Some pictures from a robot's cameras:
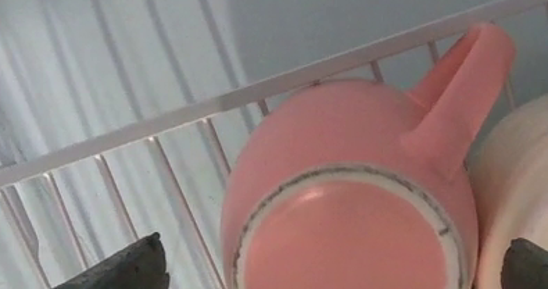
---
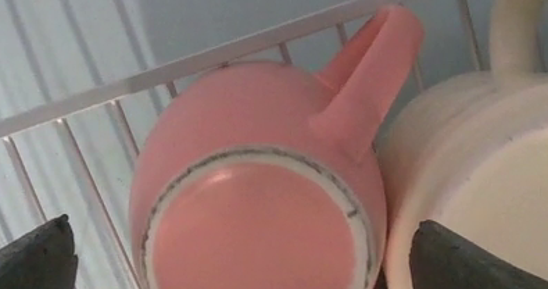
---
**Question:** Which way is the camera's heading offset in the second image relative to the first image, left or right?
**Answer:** Right

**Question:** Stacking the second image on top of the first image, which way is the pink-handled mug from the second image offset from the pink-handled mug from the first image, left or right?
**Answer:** Left

